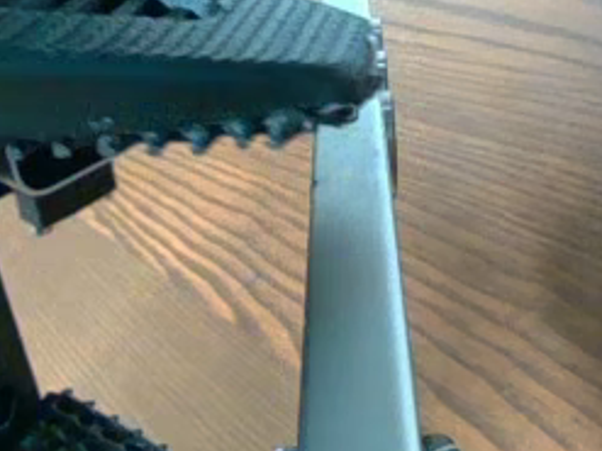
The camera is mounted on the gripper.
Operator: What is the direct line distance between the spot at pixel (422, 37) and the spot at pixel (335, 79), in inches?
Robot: Close to 16.2 inches.
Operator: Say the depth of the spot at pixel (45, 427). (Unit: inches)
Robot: Maybe 6.1 inches.
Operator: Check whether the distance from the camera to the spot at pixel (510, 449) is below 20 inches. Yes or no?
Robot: Yes
